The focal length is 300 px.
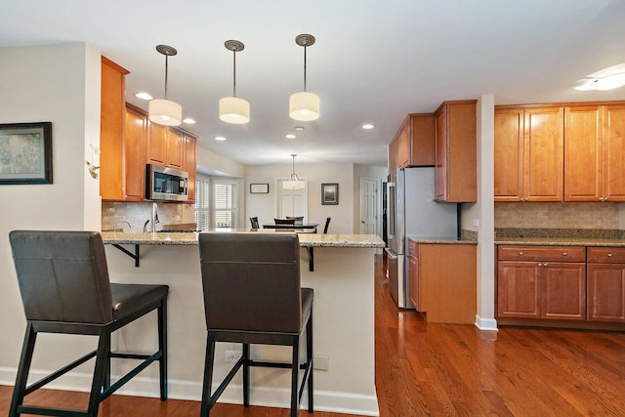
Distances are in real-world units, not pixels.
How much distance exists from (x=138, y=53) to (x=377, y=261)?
585 centimetres

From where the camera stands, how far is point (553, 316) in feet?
9.64

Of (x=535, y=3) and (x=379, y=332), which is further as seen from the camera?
(x=379, y=332)

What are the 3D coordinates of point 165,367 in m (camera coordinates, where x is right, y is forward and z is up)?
(-0.92, 1.87, -1.00)

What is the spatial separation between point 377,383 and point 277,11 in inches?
96.8

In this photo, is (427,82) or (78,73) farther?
(427,82)

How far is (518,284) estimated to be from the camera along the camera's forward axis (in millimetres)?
2998

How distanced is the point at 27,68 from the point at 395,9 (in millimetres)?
2463

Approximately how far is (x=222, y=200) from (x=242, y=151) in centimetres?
187

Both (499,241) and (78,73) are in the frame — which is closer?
(78,73)

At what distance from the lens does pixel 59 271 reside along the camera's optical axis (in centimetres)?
138

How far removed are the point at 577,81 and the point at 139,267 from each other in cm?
386

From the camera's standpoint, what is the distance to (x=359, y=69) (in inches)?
95.9

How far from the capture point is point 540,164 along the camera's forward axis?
317 cm

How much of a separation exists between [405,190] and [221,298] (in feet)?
9.22

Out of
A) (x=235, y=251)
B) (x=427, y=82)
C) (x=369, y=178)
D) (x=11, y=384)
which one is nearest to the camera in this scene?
(x=235, y=251)

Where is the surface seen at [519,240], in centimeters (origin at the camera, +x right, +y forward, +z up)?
(216, 313, -34)

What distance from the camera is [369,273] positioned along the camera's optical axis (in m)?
1.78

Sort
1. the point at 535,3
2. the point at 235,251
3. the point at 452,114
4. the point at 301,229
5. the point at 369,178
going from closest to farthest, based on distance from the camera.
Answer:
the point at 235,251
the point at 535,3
the point at 452,114
the point at 301,229
the point at 369,178

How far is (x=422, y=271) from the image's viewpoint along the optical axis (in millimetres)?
3195

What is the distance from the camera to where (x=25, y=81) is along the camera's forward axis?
6.76 feet

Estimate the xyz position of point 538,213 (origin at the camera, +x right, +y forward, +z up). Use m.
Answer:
(2.64, 3.49, -0.06)

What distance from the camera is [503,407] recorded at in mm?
1808
